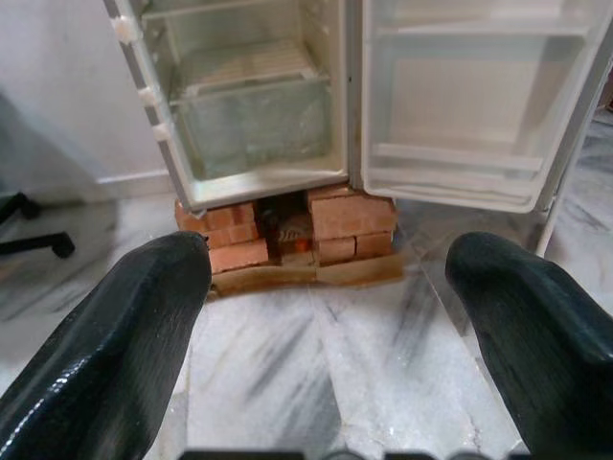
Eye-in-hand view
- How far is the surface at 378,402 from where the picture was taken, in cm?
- I'd estimate 80.1 cm.
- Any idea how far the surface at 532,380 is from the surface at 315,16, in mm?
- About 976 mm apart.
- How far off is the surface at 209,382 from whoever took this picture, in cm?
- I'd estimate 85.9 cm.
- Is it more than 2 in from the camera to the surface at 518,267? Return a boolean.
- True
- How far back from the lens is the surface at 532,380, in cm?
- Close to 7.0 cm.
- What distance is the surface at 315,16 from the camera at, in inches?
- I'd estimate 35.2 in.
